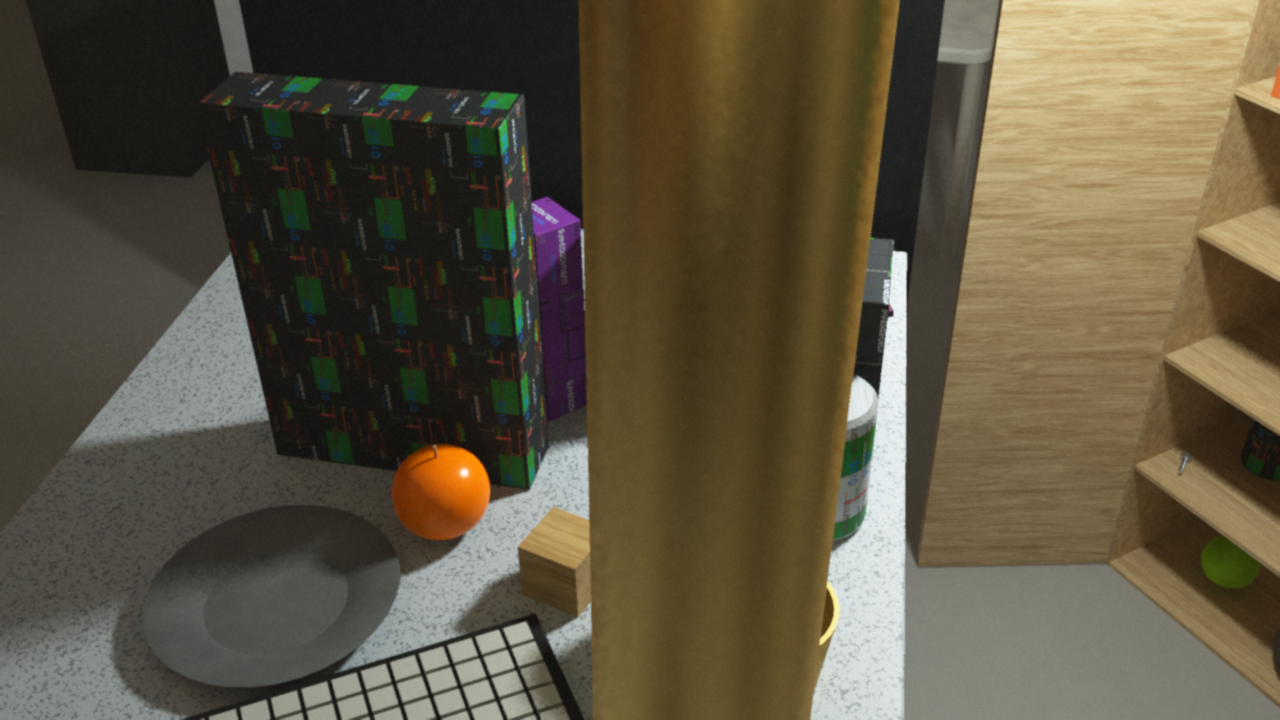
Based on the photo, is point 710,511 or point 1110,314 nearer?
point 710,511

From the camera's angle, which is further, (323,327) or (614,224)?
(323,327)

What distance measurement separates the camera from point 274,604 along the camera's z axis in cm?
90.2

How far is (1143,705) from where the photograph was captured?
1747mm

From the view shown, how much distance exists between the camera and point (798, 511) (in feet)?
1.300

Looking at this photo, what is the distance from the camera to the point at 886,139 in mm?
1268

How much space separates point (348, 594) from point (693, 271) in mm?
636

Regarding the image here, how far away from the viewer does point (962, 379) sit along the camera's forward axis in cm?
175.9

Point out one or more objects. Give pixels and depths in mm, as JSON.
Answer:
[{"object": "block", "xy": [557, 562], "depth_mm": 872}]

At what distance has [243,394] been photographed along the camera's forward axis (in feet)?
3.634

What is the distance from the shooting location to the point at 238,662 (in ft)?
2.795

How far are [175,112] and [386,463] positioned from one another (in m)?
2.194

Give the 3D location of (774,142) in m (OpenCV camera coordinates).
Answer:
(0.033, -0.053, 0.318)

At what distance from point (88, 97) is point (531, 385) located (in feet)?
7.817

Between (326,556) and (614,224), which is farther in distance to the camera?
(326,556)

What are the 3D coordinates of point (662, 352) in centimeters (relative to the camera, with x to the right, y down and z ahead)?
(0.6, -0.2, 35.7)

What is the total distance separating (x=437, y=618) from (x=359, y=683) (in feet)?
0.271

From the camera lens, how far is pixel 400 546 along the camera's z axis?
953 millimetres
